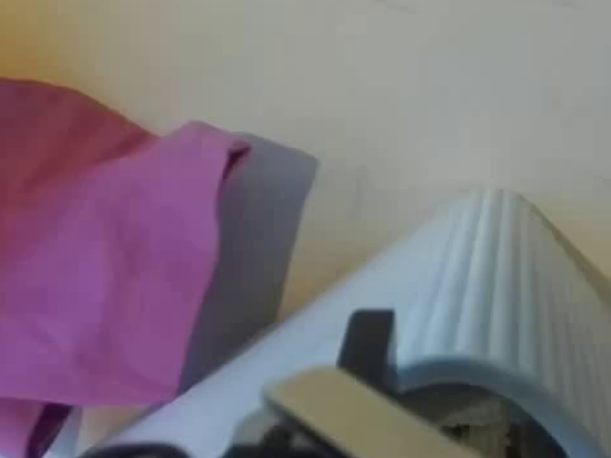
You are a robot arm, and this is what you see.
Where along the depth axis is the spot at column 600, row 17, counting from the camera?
28.9 centimeters
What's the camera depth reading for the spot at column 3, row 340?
32.7 centimeters
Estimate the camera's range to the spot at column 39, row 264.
32.4 centimeters
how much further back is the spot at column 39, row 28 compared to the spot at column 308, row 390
21.7 centimeters
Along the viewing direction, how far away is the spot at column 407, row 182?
32.1 centimeters
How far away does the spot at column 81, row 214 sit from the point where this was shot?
31.8 centimeters
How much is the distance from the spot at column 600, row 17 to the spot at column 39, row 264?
19.7 centimeters
